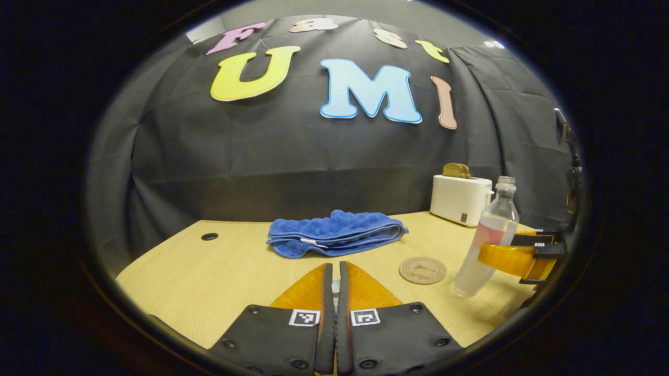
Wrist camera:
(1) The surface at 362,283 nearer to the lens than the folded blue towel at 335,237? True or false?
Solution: True.
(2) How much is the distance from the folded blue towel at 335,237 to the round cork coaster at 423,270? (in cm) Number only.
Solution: 20.5
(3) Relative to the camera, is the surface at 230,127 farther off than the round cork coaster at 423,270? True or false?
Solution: True.
